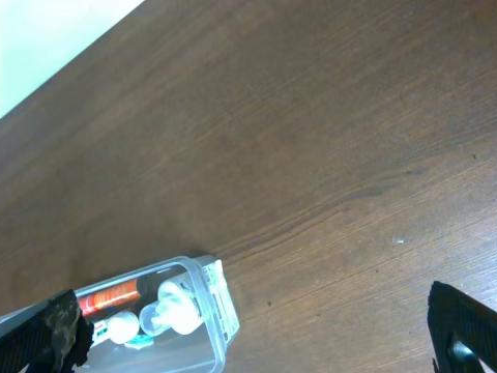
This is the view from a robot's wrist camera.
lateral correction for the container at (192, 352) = left
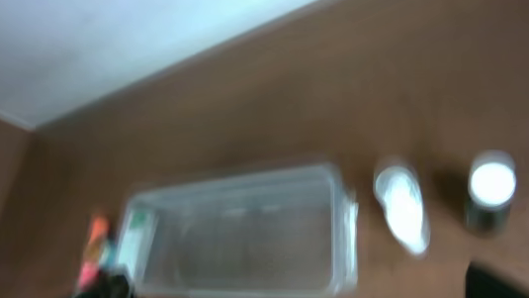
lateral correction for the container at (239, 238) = left
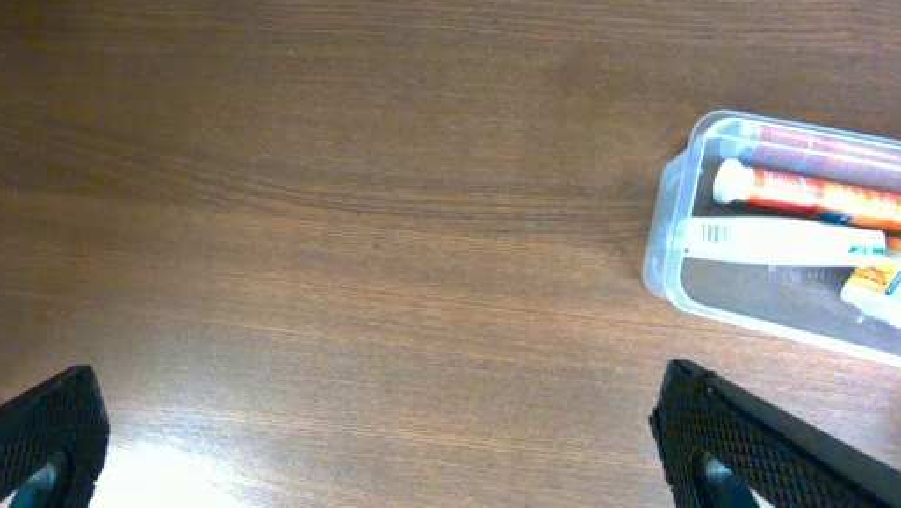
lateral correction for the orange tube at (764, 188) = right
